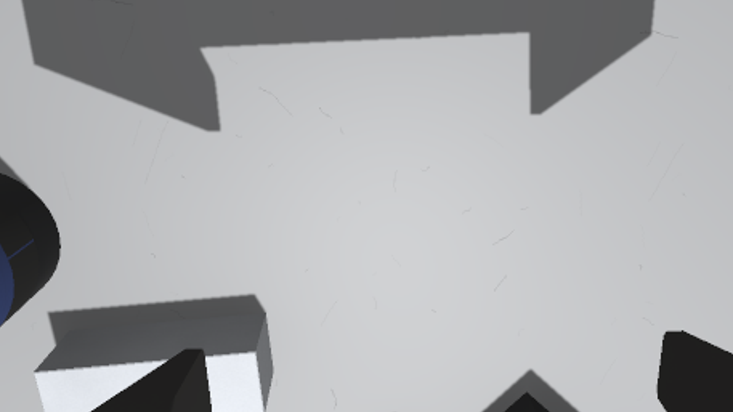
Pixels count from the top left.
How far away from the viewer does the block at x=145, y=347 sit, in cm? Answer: From the lens, the block at x=145, y=347 is about 20.4 cm away.
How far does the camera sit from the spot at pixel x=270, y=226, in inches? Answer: The depth of the spot at pixel x=270, y=226 is 8.2 in.
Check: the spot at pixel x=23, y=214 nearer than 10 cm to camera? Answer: No.
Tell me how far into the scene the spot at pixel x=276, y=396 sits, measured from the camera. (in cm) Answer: The spot at pixel x=276, y=396 has a depth from the camera of 23.1 cm.
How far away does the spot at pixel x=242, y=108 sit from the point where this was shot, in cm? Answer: The camera sees the spot at pixel x=242, y=108 at a depth of 19.6 cm.
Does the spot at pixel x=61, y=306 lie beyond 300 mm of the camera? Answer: No.
